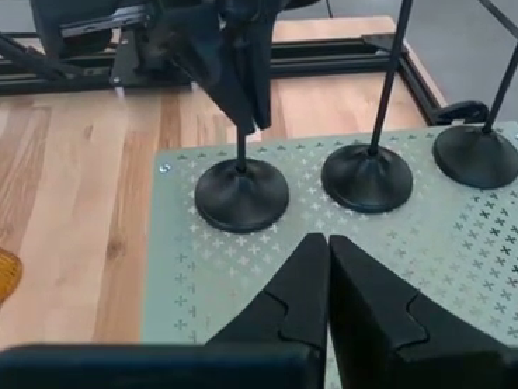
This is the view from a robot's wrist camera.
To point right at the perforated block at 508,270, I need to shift 13.4 cm to the right and 10.4 cm down.
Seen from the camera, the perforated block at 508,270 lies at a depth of 29.4 cm.
